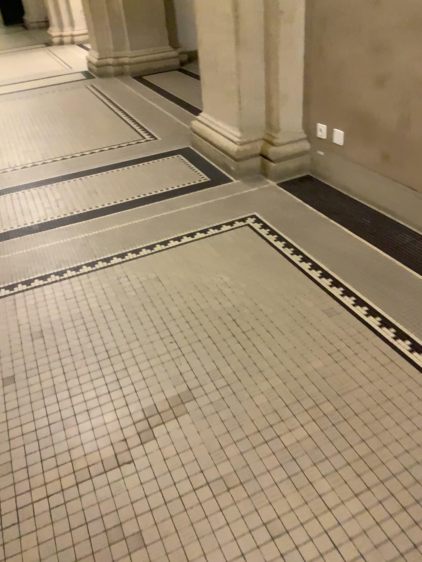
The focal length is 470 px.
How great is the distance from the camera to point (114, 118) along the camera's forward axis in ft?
15.5

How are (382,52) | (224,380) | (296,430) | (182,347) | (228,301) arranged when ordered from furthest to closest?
(382,52) → (228,301) → (182,347) → (224,380) → (296,430)

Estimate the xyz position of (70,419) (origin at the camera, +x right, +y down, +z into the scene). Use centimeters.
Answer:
(-47, 49, 159)

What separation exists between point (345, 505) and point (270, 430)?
307 mm

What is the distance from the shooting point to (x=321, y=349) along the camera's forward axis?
1770 mm

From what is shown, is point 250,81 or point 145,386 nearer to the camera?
point 145,386

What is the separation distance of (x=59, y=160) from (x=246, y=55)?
69.7 inches

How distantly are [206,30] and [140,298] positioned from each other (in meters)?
1.93

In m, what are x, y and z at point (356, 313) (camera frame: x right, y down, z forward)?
(0.60, 0.16, 1.91)

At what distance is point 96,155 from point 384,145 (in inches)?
91.4

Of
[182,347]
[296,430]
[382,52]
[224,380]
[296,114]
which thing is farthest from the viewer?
[296,114]

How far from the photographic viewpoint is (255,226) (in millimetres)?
2604

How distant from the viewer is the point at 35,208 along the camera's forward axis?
3.06 metres

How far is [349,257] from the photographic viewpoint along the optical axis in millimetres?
2266

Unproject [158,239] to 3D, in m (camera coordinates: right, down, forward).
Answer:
(-0.29, -0.20, 2.58)

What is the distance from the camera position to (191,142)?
387cm

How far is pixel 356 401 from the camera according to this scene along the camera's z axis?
1.55 m

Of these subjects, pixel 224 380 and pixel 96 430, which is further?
pixel 224 380

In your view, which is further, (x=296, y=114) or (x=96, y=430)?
(x=296, y=114)

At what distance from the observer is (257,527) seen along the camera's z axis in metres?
1.24

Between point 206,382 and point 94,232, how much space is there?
4.52ft

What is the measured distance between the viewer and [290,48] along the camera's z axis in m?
2.77

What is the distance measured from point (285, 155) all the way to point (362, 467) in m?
2.15
